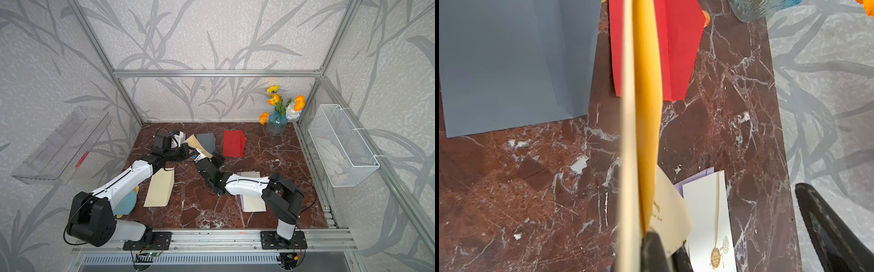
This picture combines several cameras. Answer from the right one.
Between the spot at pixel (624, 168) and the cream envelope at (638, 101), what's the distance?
1.9 cm
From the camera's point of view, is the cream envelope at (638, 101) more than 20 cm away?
nope
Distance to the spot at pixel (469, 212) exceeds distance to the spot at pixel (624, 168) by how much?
13.6 cm
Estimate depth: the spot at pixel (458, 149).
21.1 cm
